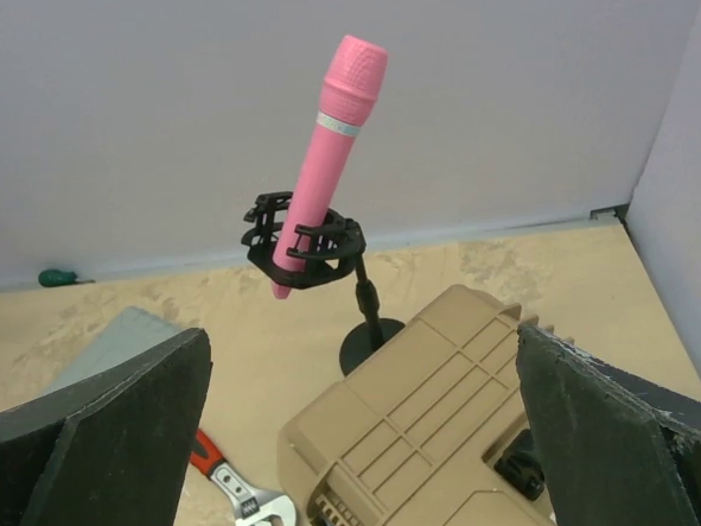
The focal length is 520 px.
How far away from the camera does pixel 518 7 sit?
1.900ft

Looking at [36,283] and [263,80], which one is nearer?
[263,80]

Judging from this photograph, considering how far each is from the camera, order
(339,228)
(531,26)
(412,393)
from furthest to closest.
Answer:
(531,26), (339,228), (412,393)

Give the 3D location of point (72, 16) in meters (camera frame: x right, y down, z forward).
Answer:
(-0.314, -0.279, 0.594)

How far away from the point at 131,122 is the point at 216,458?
447 millimetres

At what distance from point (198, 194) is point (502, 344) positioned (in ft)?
1.746

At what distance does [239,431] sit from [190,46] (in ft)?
1.540

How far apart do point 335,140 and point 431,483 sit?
267 mm

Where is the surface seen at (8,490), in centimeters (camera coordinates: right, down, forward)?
(-4.6, 3.1, 6.9)

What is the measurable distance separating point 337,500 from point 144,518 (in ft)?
0.981

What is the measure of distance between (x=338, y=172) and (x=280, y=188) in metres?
0.352

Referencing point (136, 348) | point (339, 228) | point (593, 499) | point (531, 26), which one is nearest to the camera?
point (593, 499)

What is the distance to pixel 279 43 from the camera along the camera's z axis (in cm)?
61.4

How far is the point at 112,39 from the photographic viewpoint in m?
0.613

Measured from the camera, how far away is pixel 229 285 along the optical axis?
2.686 feet

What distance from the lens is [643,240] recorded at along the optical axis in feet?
2.491

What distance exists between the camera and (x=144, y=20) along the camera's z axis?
1.958 feet

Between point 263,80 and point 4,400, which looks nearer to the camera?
point 263,80

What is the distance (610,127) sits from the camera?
2.267ft

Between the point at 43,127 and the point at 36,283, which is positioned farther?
the point at 36,283

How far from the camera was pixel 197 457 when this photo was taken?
0.613 m

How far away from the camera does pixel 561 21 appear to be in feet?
1.930

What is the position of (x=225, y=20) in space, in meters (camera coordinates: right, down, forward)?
(-0.141, -0.275, 0.595)
